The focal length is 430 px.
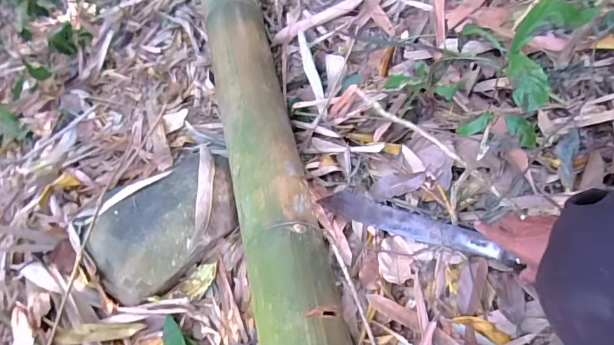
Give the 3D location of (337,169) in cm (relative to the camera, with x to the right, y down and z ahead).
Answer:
(5.5, -0.6, 76.6)

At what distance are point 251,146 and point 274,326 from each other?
11.63 inches

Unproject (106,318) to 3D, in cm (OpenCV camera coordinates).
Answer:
(-34.1, 24.7, 72.2)

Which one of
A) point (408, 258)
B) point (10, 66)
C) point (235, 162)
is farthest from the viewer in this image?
point (10, 66)

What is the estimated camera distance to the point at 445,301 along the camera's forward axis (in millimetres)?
629

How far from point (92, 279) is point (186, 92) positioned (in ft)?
1.601

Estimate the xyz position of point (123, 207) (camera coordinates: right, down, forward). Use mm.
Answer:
(-323, 62, 748)

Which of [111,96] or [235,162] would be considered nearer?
[235,162]

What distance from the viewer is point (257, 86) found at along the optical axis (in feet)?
2.591

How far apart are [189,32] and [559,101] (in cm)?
87.4

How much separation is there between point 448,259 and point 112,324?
1.821 feet

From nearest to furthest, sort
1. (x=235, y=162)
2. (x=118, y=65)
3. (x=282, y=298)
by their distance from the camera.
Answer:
(x=282, y=298) → (x=235, y=162) → (x=118, y=65)

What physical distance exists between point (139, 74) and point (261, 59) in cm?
43.7

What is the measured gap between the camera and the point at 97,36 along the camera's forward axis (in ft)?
4.418

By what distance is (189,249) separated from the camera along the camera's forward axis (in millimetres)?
702

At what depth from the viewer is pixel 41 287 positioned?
0.732 m

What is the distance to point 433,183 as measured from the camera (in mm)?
712

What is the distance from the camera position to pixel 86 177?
2.989ft

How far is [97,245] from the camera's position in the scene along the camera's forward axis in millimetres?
718

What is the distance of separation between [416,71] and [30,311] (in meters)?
0.770

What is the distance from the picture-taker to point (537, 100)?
1.329 feet

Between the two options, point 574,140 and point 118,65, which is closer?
point 574,140

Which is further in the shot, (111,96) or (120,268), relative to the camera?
(111,96)
